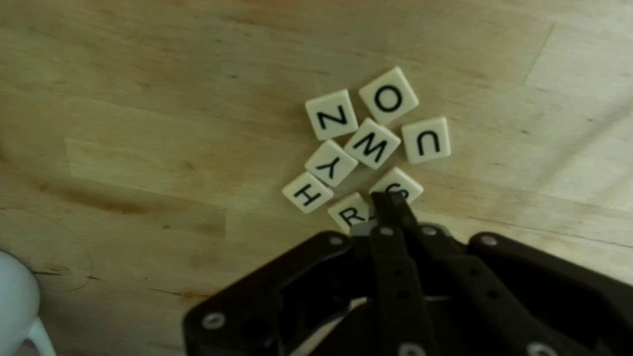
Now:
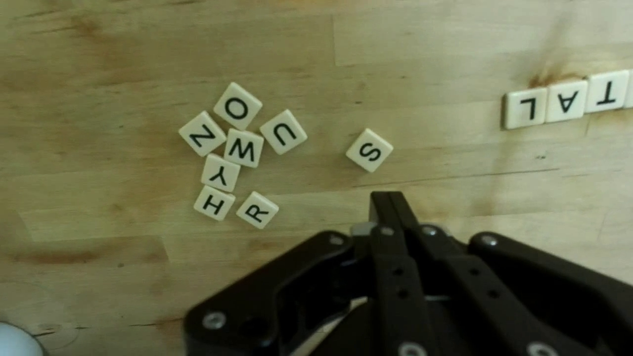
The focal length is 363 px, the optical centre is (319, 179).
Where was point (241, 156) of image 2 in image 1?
[366, 153]
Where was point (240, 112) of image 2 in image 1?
[390, 105]
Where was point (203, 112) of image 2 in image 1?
[345, 91]
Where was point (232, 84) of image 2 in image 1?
[396, 69]
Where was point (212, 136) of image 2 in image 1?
[344, 122]
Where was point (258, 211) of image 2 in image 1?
[353, 215]
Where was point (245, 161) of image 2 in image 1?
[367, 160]
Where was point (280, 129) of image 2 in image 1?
[425, 137]
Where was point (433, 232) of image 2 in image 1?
on the gripper
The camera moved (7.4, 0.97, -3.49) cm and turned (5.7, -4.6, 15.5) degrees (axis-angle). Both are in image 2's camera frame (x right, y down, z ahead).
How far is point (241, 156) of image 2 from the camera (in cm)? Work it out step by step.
Match in image 1: (366, 153)
Lens distortion: small
Without the rotation = (366, 153) rotated by (-5.7, 4.6, -15.5) degrees = (392, 173)
Shift in x = 392 - 241 = 151 px
Pixels from centre = 392 - 319 = 73 px
Depth = (focal length · move right - pixels from centre · move ahead) / shift = (363 · 7.4 - 73 · (-3.49)) / 151 = (2686.2 - (-254.77)) / 151 = 2940.97 / 151 = 19.5 cm
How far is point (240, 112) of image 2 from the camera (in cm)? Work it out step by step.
Match in image 1: (390, 105)
Lens distortion: small
Without the rotation = (390, 105) rotated by (-5.7, 4.6, -15.5) degrees = (401, 121)
Shift in x = 401 - 240 = 161 px
Pixels from centre = 401 - 319 = 82 px
Depth = (focal length · move right - pixels from centre · move ahead) / shift = (363 · 7.4 - 82 · (-3.49)) / 161 = (2686.2 - (-286.18)) / 161 = 2972.38 / 161 = 18.5 cm
